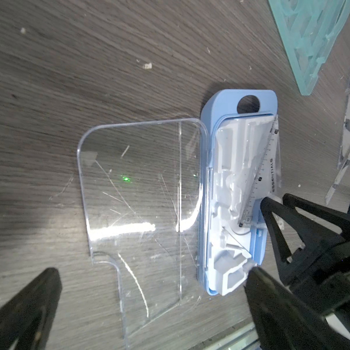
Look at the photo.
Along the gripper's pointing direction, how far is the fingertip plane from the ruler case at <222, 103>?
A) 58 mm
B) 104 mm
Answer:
B)
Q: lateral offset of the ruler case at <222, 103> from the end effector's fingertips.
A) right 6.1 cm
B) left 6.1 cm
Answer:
A)
